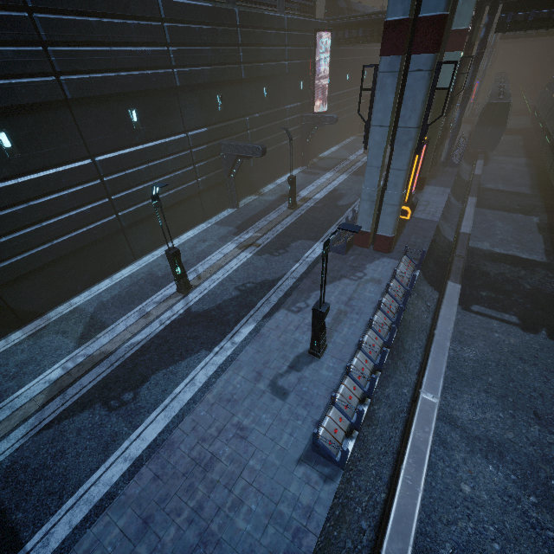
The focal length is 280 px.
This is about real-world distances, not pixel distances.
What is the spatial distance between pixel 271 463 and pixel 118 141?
51.7 feet

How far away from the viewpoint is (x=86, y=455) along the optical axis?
8414 millimetres

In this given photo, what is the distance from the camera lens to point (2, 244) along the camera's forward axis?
1127 centimetres

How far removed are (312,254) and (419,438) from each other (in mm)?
10316

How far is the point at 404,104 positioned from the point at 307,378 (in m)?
12.0

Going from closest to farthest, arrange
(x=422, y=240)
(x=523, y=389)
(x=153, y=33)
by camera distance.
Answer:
(x=523, y=389), (x=153, y=33), (x=422, y=240)

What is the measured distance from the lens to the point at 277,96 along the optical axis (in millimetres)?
23594

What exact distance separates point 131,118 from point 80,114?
2.43 metres

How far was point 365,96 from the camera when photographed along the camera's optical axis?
127 ft

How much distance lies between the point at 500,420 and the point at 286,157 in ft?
84.2

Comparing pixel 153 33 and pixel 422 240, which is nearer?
pixel 153 33

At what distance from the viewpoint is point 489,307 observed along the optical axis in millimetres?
13906

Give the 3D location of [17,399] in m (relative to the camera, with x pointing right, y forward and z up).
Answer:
(-9.35, 9.99, -4.42)

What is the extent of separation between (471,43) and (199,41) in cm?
2152

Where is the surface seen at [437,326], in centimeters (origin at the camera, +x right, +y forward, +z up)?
(706, 1217, -219)

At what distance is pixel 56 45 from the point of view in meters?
11.0

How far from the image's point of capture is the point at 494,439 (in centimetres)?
922

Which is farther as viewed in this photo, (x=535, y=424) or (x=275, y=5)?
(x=275, y=5)

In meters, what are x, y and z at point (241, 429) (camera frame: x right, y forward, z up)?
(-1.14, 8.80, -4.85)

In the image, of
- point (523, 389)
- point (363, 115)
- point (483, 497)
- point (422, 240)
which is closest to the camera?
point (483, 497)

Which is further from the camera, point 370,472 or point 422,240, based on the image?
point 422,240

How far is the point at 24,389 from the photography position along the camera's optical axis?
10281mm

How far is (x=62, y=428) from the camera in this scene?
909 centimetres
